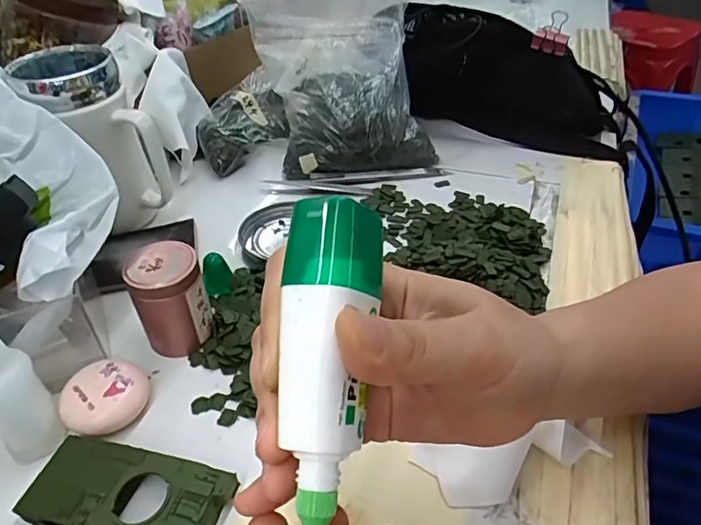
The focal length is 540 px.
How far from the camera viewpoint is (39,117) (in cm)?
36.6

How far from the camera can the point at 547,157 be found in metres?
0.541

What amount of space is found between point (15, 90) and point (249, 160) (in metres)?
0.221

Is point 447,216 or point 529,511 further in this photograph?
point 447,216

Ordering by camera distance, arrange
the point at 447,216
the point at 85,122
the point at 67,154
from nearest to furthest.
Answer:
the point at 67,154 < the point at 85,122 < the point at 447,216

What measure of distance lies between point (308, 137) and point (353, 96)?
0.056 m

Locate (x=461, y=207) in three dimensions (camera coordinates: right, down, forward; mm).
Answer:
(98, -48, 474)

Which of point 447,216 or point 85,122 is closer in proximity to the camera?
point 85,122

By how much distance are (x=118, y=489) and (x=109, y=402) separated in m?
0.054

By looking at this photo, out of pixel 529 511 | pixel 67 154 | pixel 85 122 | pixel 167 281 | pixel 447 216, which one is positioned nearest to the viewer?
pixel 529 511

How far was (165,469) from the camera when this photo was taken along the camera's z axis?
280 mm

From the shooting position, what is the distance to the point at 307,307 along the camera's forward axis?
15.6 cm

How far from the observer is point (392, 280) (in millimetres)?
198

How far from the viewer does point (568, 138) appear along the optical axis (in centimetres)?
54.2

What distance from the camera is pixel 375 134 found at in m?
0.505

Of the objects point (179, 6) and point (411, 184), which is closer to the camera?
point (411, 184)

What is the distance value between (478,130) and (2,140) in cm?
42.5

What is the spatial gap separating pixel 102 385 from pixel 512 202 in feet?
1.182

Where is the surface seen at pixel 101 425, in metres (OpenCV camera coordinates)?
(-0.140, 0.092, 0.306)

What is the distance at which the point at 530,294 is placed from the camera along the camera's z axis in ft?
1.241

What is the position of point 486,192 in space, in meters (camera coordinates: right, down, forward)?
(0.125, -0.065, 0.499)

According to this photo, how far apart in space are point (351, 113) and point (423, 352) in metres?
0.375

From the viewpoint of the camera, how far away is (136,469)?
28.0 cm
